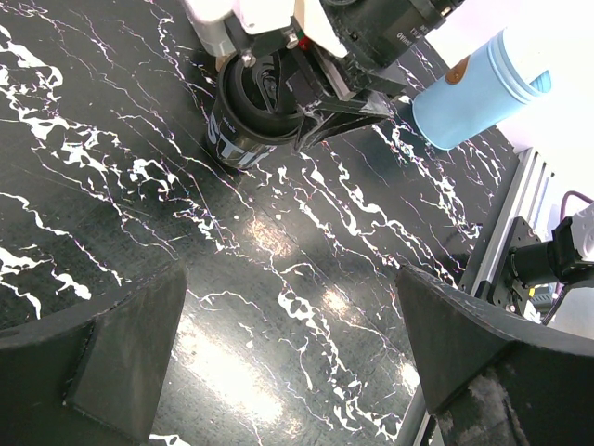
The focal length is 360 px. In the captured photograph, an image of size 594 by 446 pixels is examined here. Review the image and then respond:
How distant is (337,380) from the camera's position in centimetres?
37.6

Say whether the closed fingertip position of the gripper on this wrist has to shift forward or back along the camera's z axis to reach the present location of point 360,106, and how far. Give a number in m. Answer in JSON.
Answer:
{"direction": "forward", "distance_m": 0.068}

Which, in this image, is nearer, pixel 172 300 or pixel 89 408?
pixel 89 408

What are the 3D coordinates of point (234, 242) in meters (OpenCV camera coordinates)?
(-0.064, 0.017, 0.364)

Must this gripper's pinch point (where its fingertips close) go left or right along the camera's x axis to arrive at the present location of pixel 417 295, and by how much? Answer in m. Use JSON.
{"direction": "right", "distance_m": 0.044}

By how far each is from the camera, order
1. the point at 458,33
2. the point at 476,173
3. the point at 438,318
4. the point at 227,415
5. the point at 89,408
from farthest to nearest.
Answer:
the point at 458,33, the point at 476,173, the point at 227,415, the point at 438,318, the point at 89,408

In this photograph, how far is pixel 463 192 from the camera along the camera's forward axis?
0.583m

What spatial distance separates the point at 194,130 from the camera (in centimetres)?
37.9

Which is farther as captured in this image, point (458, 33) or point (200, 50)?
point (458, 33)

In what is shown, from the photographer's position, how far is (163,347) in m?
0.123

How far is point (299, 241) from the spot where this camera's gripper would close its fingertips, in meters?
0.253

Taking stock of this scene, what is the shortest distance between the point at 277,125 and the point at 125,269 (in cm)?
17.8

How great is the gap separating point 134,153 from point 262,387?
251 millimetres

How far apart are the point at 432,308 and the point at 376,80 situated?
13.6 centimetres

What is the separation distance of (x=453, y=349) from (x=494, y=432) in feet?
0.074

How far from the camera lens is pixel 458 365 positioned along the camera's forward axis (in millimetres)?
95

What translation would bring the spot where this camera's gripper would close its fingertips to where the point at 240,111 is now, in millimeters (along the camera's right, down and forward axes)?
(-45, -113, 144)

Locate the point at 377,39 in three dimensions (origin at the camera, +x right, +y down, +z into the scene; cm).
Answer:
(4.2, -10.0, 19.2)

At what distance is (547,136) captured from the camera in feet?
2.376

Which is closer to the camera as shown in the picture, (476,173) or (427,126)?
(427,126)

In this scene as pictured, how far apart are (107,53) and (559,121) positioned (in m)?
0.774

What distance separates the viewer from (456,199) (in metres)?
0.568

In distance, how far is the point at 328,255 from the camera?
416 mm

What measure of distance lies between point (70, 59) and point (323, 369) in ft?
1.279

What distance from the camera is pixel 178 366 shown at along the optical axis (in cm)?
30.7

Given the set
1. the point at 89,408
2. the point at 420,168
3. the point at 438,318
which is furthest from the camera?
the point at 420,168

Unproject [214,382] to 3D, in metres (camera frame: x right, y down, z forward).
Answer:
(-0.074, 0.137, 0.317)
